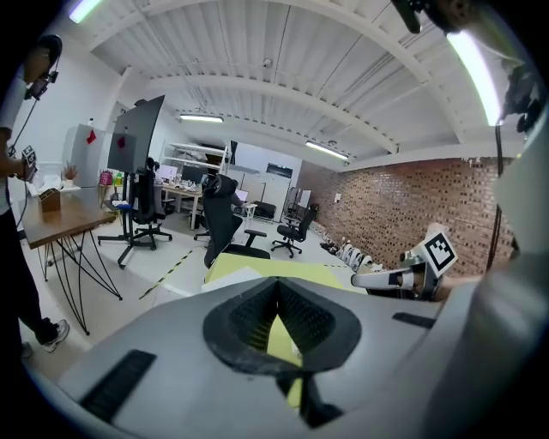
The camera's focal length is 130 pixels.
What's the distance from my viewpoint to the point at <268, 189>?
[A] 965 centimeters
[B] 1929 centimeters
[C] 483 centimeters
[C]
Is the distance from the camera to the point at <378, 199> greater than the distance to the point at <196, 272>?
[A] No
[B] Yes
[B]
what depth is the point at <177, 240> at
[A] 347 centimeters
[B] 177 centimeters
[B]
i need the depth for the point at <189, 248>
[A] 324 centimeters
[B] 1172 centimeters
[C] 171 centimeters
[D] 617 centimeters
[C]
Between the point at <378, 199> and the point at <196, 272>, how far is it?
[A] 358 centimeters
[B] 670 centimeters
[A]
